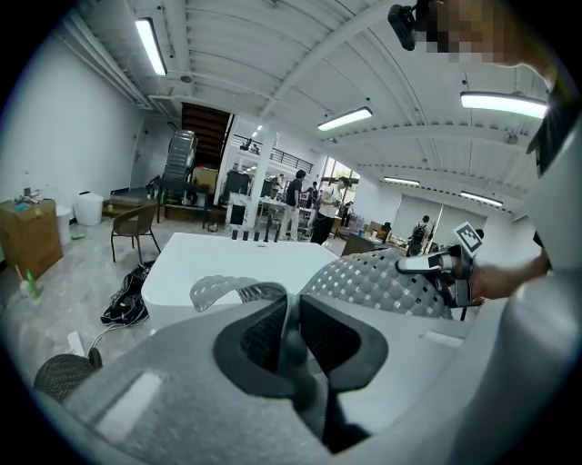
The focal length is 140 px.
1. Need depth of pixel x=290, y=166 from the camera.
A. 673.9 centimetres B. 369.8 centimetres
A.
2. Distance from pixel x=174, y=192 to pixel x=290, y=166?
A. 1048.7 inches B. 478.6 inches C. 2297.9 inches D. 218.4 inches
D.
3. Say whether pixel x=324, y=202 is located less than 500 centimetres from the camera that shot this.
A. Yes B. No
A.
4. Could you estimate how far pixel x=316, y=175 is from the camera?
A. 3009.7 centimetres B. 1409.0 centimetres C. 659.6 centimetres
C.
